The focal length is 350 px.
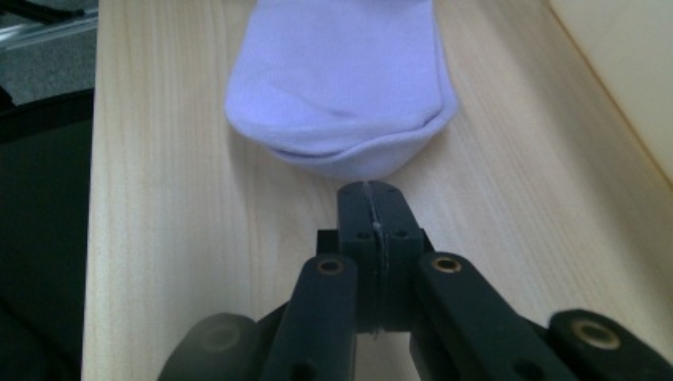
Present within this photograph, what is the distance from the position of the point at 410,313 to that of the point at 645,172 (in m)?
0.115

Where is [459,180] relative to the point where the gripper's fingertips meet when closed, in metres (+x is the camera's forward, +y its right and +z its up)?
(0.014, 0.037, 0.010)

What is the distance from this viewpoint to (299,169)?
0.132 metres

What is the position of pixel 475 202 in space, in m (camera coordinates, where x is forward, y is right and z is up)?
(0.123, 0.050, -0.004)

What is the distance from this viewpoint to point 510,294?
0.360 ft

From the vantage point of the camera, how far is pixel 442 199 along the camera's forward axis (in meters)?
0.124

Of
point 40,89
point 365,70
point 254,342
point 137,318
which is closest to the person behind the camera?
point 254,342

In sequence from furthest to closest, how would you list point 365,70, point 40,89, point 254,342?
1. point 40,89
2. point 365,70
3. point 254,342

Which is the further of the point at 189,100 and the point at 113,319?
the point at 189,100

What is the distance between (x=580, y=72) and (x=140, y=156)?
18.5 cm

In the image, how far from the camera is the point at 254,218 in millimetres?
125

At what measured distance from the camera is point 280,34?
0.496 feet

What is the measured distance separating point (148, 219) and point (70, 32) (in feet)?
3.999

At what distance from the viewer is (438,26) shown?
0.519 ft

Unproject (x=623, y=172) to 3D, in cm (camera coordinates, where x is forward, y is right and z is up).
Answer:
(12.4, 10.4, 0.6)

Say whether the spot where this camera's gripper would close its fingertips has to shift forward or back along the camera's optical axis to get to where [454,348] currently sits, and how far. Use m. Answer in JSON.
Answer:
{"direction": "back", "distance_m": 0.060}

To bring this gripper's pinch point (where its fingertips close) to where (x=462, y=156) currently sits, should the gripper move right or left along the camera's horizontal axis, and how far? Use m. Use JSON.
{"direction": "right", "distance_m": 0.039}

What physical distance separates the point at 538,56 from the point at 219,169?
0.142 m

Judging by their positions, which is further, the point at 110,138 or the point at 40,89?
the point at 40,89

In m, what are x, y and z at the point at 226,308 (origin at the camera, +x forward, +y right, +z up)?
(0.113, -0.036, -0.039)

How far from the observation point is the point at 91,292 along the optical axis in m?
0.117

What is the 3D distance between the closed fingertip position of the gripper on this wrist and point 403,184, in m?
0.024

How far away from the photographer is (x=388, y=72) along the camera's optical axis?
138 mm

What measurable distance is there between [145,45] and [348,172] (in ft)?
0.431

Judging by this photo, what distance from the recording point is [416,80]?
0.433 ft

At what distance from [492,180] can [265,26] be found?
11.7cm

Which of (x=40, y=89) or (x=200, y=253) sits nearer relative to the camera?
(x=200, y=253)
